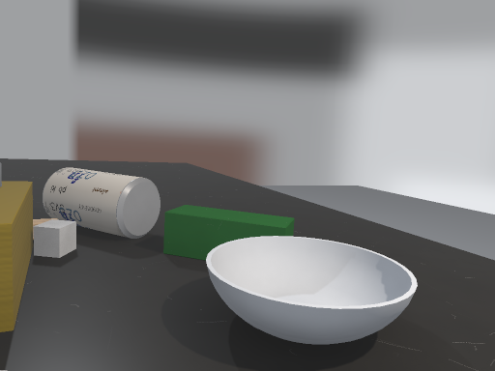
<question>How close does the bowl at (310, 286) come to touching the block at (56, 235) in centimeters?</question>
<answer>15.7</answer>
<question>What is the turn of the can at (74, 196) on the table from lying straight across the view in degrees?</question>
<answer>27</answer>
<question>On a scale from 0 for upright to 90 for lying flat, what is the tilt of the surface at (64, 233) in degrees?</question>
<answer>1</answer>
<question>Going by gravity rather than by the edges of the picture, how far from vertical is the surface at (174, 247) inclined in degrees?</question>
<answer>0</answer>
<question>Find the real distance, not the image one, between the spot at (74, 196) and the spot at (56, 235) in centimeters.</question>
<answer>8.1</answer>
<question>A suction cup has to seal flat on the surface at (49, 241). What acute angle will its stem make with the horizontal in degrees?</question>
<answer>0</answer>
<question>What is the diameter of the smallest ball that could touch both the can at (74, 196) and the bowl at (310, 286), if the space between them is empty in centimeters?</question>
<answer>14.9</answer>
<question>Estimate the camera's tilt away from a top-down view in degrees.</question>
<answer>82</answer>
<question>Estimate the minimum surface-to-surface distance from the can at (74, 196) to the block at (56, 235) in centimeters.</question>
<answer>3.2</answer>
